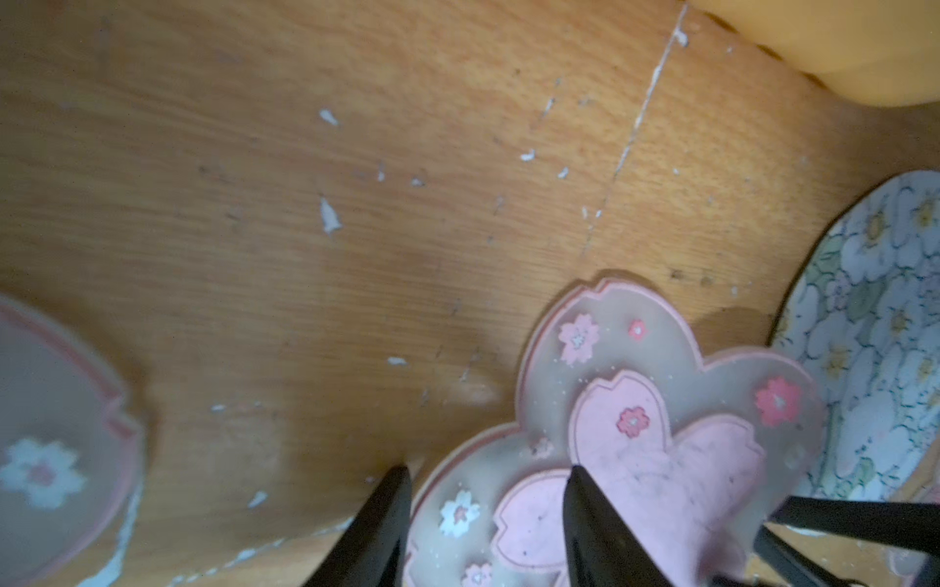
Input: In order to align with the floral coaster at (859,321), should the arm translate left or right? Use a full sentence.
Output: For alignment with the floral coaster at (859,321), the direction of travel is right.
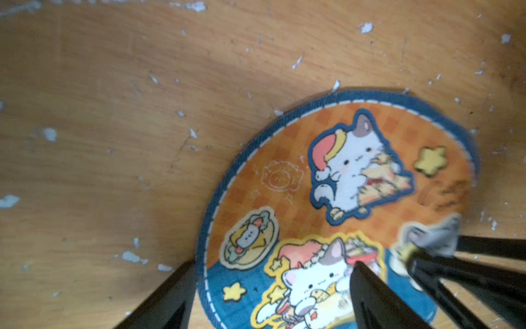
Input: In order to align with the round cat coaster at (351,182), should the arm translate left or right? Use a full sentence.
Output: For alignment with the round cat coaster at (351,182), the direction of travel is right.
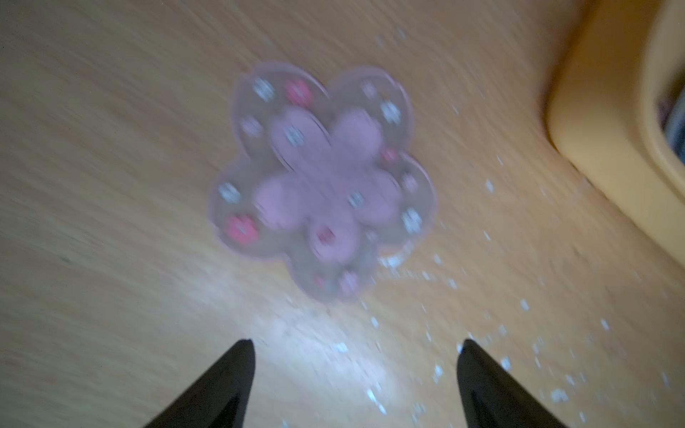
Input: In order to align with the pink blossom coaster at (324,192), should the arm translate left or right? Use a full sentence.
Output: For alignment with the pink blossom coaster at (324,192), the direction of travel is left.
